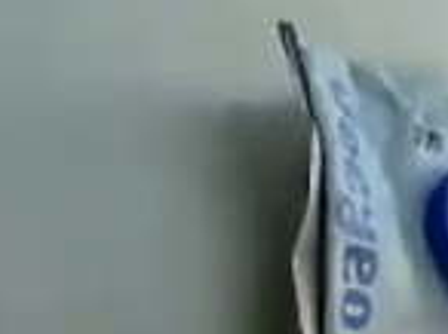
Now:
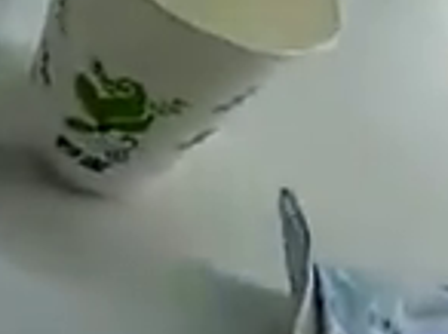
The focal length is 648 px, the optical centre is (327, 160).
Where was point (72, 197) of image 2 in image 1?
out of view
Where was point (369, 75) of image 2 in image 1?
out of view
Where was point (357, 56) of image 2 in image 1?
out of view
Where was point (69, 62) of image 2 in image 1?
out of view
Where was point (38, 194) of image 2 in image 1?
out of view
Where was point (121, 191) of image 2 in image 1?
out of view
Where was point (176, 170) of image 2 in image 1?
out of view
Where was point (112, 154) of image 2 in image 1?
out of view
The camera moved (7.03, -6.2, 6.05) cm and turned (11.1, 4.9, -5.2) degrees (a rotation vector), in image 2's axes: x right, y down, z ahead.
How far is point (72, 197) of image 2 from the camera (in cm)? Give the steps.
Same point in image 1: out of view, so can't triangulate
Depth by eye ≈ 18.4 cm
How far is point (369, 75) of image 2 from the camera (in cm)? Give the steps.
Same point in image 1: out of view, so can't triangulate
Depth by eye ≈ 32.6 cm
